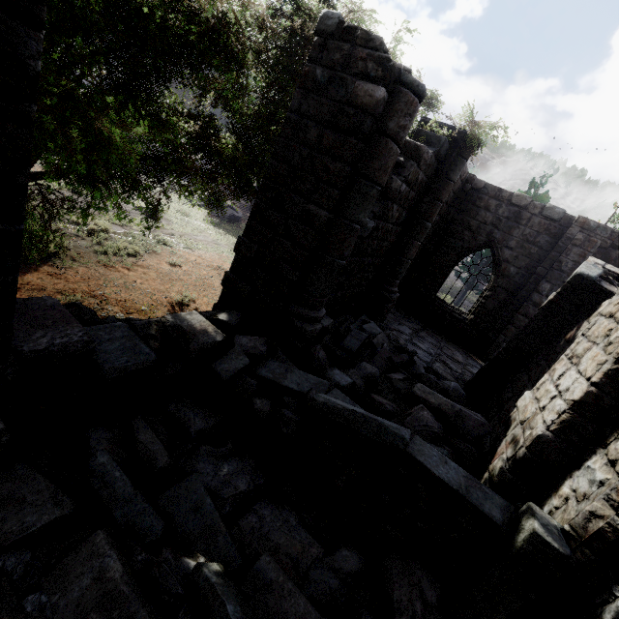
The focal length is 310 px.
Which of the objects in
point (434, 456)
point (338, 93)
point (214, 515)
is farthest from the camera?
point (338, 93)

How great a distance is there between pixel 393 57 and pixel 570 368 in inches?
255

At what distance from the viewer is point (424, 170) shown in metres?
7.76

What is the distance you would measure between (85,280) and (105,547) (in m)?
6.83

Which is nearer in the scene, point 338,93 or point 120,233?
point 338,93

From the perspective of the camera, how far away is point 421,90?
418 centimetres

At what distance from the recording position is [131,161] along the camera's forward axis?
9.43ft

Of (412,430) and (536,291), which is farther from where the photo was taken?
(536,291)

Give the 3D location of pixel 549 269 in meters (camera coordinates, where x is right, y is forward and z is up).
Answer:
(8.62, 11.10, 1.44)

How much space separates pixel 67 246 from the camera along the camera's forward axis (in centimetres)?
807

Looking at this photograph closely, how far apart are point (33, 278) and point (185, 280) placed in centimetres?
363

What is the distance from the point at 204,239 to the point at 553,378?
13.3 metres

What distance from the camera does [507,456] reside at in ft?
12.8

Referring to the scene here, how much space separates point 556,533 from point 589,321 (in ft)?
12.9

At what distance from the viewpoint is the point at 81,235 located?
29.9 feet

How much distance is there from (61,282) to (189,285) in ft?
10.4

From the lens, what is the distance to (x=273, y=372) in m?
4.45

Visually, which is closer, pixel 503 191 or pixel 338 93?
pixel 338 93

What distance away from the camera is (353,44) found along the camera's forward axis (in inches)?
158

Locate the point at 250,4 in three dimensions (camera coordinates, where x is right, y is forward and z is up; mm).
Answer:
(-655, 3463, 3414)

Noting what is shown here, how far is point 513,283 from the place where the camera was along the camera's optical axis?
12.1 m

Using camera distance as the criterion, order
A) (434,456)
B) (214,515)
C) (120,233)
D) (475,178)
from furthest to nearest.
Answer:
(475,178) > (120,233) > (434,456) > (214,515)

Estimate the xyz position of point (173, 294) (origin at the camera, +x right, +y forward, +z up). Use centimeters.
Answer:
(-369, 840, 41)
